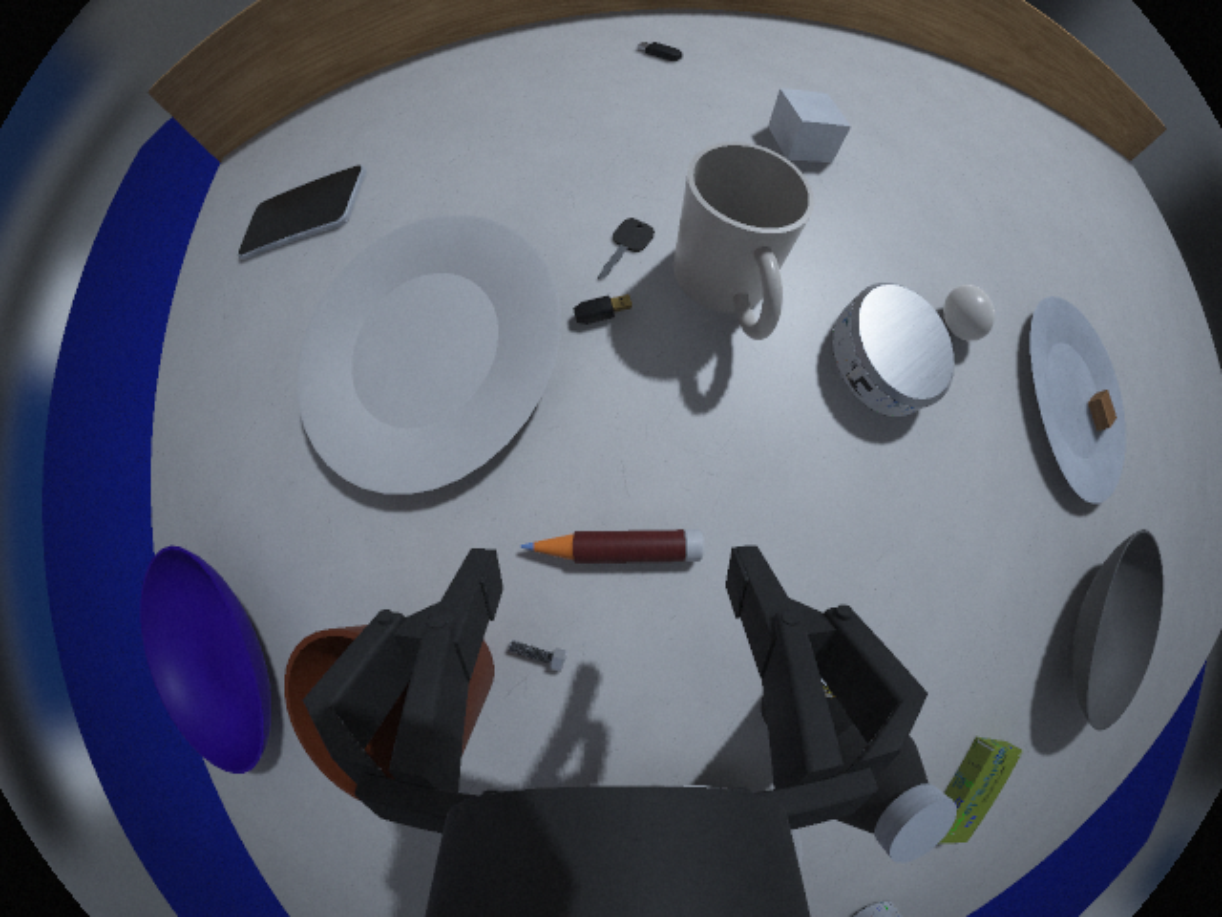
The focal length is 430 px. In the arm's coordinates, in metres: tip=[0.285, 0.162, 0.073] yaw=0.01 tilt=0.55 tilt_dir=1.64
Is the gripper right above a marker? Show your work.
Marker: at (625, 547)
Spot straight below the gripper: (620, 547)
Gap right in the picture ≈ 0.003 m
Gap up in the picture ≈ 0.000 m
Picture right, in the arm's axes = (cos(yaw), sin(yaw)) = (cos(0.01), sin(0.01)) = (1.000, 0.010)
Picture up, in the arm's axes = (-sin(yaw), cos(yaw)) = (-0.010, 1.000)
Move = gap right × picture right + gap up × picture up = 0.003 × (1.000, 0.010) + 0.000 × (-0.010, 1.000) = (0.003, 0.000) m
Goal = tip + move = (0.285, 0.162) + (0.003, 0.000) = (0.288, 0.162) m
Distance to move = √(0.003² + 0.000²) = 0.003 m
Lined up (within 0.02 m)? 0.003 < 0.02, so yes
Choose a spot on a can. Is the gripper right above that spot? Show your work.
Can: at (892, 350)
Spot straight below the gripper: (620, 547)
Gap right in the picture ≈ 0.166 m
Gap up in the picture ≈ 0.108 m
Picture right, in the arm's axes = (cos(yaw), sin(yaw)) = (cos(0.01), sin(0.01)) = (1.000, 0.010)
Picture up, in the arm's axes = (-sin(yaw), cos(yaw)) = (-0.010, 1.000)
Move = gap right × picture right + gap up × picture up = 0.166 × (1.000, 0.010) + 0.108 × (-0.010, 1.000) = (0.165, 0.110) m
Goal = tip + move = (0.285, 0.162) + (0.165, 0.110) = (0.450, 0.272) m
Distance to move = √(0.165² + 0.110²) = 0.198 m
Lined up (within 0.02 m)? 0.198 ≥ 0.02, so no
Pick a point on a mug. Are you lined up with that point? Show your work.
Mug: at (734, 247)
Spot straight below the gripper: (620, 547)
Gap right in the picture ≈ 0.059 m
Gap up in the picture ≈ 0.144 m
Picture right, in the arm's axes = (cos(yaw), sin(yaw)) = (cos(0.01), sin(0.01)) = (1.000, 0.010)
Picture up, in the arm's axes = (-sin(yaw), cos(yaw)) = (-0.010, 1.000)
Move = gap right × picture right + gap up × picture up = 0.059 × (1.000, 0.010) + 0.144 × (-0.010, 1.000) = (0.058, 0.145) m
Goal = tip + move = (0.285, 0.162) + (0.058, 0.145) = (0.343, 0.307) m
Distance to move = √(0.058² + 0.145²) = 0.156 m
Lined up (within 0.02 m)? 0.156 ≥ 0.02, so no
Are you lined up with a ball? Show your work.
Ball: at (969, 312)
Spot straight below the gripper: (620, 547)
Gap right in the picture ≈ 0.248 m
Gap up in the picture ≈ 0.146 m
Picture right, in the arm's axes = (cos(yaw), sin(yaw)) = (cos(0.01), sin(0.01)) = (1.000, 0.010)
Picture up, in the arm's axes = (-sin(yaw), cos(yaw)) = (-0.010, 1.000)
Move = gap right × picture right + gap up × picture up = 0.248 × (1.000, 0.010) + 0.146 × (-0.010, 1.000) = (0.247, 0.148) m
Goal = tip + move = (0.285, 0.162) + (0.247, 0.148) = (0.532, 0.310) m
Distance to move = √(0.247² + 0.148²) = 0.288 m
Lined up (within 0.02 m)? 0.288 ≥ 0.02, so no
